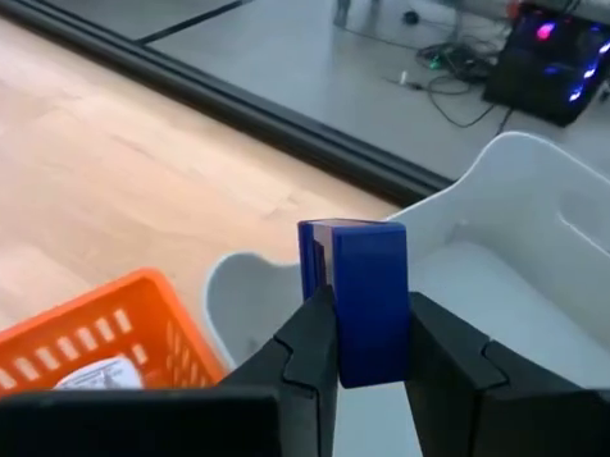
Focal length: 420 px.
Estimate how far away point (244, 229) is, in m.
0.259
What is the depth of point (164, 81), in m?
0.340
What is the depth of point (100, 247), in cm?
23.7
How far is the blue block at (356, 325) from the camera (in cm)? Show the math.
True size ≈ 3.5 cm
Edge pixels: (351, 221), (359, 386)
Apparent size = √((359 - 351)² + (386 - 221)²) = 165 px
Distance from the camera = focal length · true size / apparent size = 420 · 3.5 / 165 = 8.9 cm
